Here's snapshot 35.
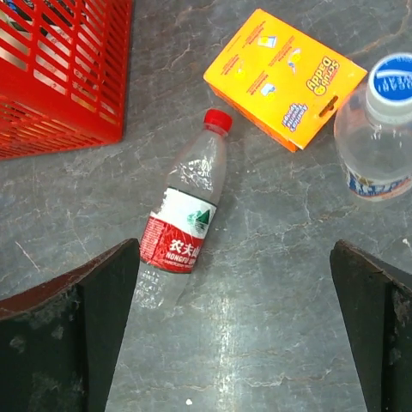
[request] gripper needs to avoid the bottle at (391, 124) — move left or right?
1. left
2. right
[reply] 1
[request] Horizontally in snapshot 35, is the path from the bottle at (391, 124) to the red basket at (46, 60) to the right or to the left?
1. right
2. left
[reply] 2
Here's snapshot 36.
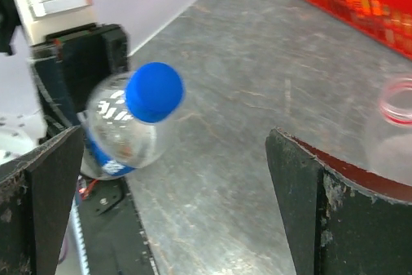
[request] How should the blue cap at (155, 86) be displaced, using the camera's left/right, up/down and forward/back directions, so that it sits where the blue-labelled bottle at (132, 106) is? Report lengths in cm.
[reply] 1.3 centimeters to the left, 1.0 centimeters down and 0.2 centimeters forward.
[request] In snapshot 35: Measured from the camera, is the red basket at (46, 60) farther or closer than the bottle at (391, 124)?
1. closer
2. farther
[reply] 2
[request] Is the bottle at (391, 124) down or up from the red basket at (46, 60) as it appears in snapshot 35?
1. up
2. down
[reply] 2
